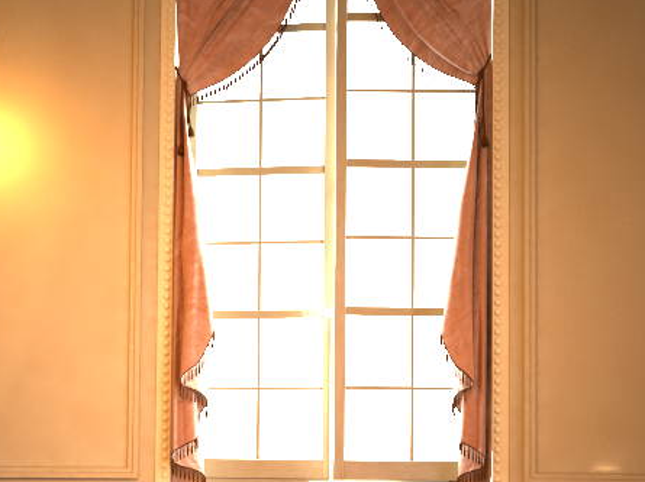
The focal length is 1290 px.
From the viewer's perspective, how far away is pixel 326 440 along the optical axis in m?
5.38

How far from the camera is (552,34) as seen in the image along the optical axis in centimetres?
524

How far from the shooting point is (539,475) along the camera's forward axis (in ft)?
16.3

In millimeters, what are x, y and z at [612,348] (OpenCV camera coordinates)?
(1101, 412, 4944)

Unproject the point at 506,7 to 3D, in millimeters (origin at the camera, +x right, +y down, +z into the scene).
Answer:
(728, -919, 5317)

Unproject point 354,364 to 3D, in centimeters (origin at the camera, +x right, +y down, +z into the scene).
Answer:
(13, 51, 534)

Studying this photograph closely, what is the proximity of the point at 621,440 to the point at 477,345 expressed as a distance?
2.16 ft

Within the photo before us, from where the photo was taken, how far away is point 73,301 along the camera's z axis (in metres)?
5.25

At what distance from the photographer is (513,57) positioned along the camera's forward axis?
5.28 m

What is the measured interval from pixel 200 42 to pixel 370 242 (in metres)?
1.09

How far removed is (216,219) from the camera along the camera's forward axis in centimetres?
561

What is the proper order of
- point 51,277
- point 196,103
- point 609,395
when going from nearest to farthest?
point 609,395 < point 51,277 < point 196,103

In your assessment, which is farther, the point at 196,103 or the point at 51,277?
the point at 196,103

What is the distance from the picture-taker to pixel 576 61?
17.0ft

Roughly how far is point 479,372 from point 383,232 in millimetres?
756

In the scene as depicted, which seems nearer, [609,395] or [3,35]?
[609,395]

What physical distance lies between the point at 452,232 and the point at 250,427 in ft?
3.90

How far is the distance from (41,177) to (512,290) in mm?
1966

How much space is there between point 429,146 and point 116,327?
1.51 metres

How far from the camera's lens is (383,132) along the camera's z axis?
18.1 feet

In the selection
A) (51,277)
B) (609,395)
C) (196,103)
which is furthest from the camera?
(196,103)

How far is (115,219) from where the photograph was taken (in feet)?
17.5
